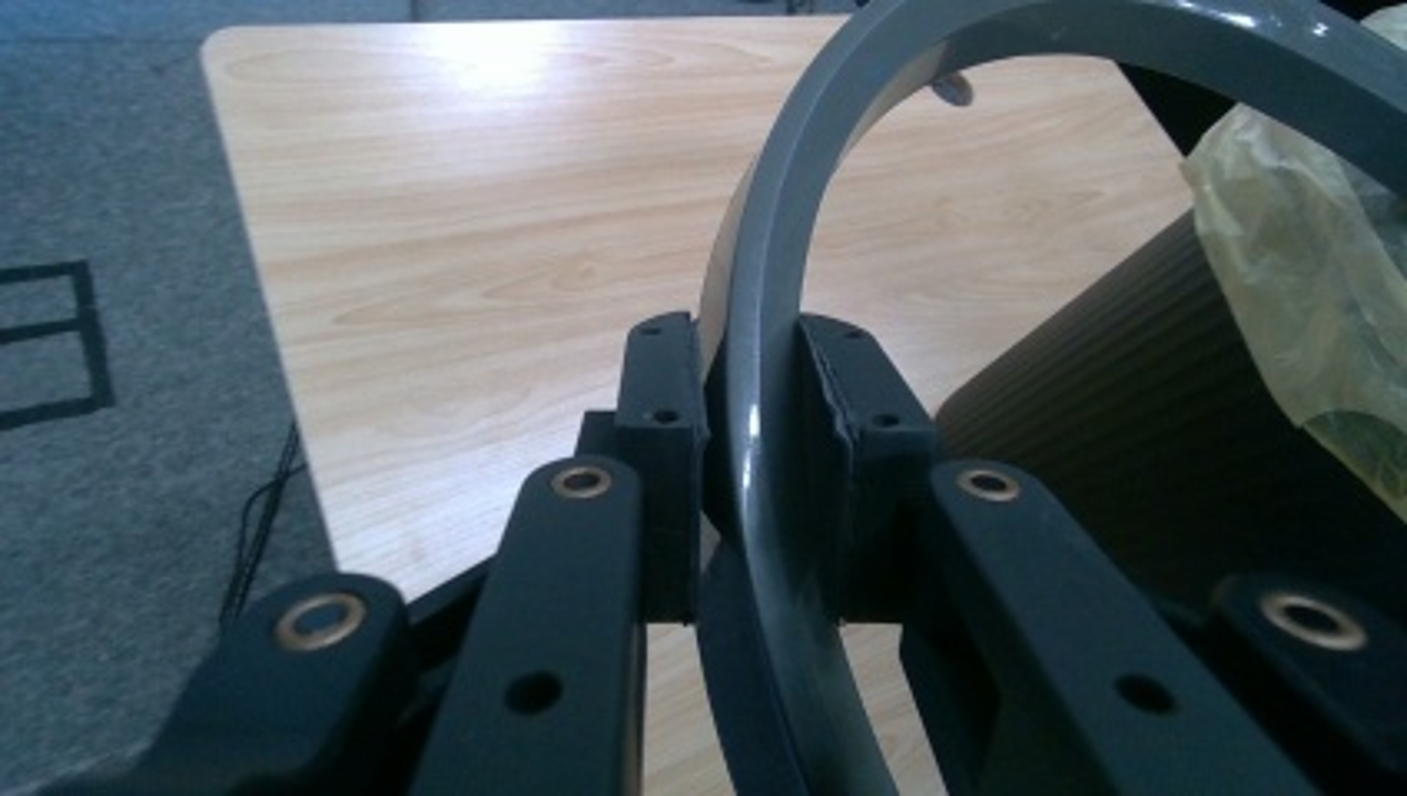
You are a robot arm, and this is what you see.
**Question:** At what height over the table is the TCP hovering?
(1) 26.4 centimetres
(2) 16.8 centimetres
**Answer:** (1) 26.4 centimetres

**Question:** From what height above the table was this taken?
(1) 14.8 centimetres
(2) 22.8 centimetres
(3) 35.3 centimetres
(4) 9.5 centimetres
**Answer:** (3) 35.3 centimetres

